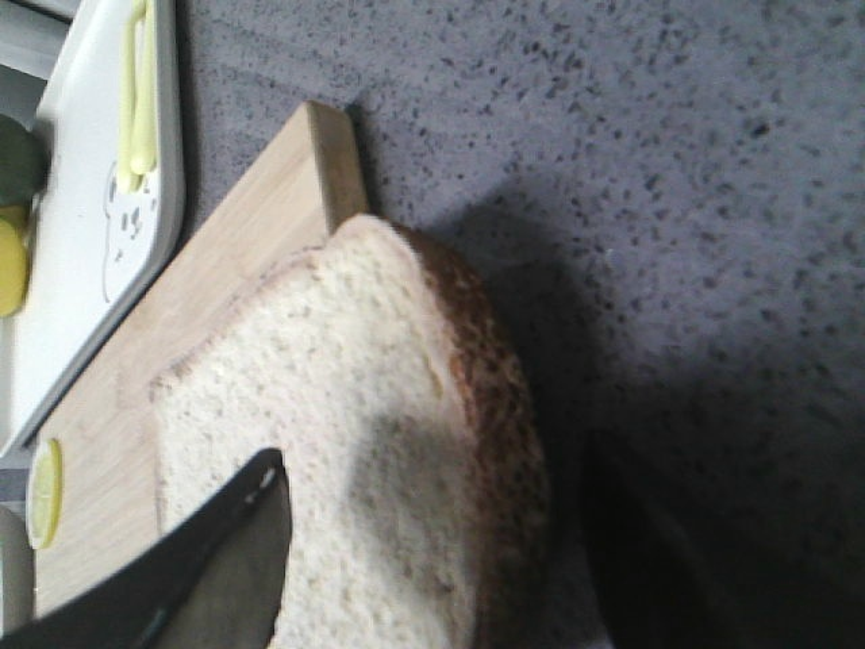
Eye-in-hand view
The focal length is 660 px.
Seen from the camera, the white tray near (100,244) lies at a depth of 15.9 inches.
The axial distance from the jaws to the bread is 0.9 inches.
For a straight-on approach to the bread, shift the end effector 0.6 inches left and 0.5 inches up.
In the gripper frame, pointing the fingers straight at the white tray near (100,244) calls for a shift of 8.0 inches left and 1.4 inches down.
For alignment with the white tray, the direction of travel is left.
